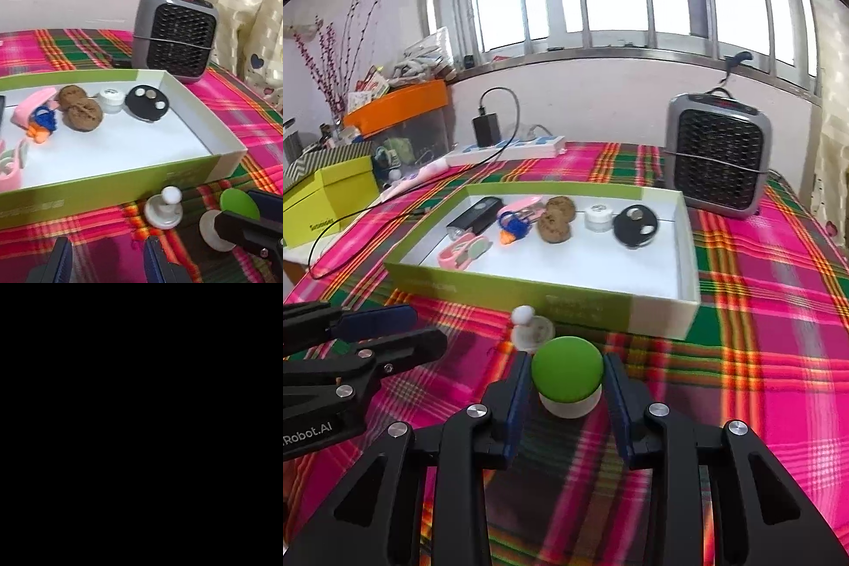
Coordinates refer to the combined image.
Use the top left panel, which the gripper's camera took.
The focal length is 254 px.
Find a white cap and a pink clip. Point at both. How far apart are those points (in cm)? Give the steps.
White cap: at (110, 98), depth ≈ 24.1 cm
Pink clip: at (7, 166), depth ≈ 16.3 cm
Offset across the image ≈ 10.0 cm
Depth offset = 24.1 - 16.3 = 7.8 cm
Total distance = √(offset across the image² + depth offset²) = √(10.0² + 7.8²) = 12.7 cm
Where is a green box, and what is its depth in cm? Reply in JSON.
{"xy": [42, 205], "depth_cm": 14.6}
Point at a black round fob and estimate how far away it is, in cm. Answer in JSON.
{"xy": [147, 103], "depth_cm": 24.8}
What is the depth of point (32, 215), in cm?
14.9
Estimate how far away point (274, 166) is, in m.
0.245
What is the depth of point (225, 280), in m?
0.147
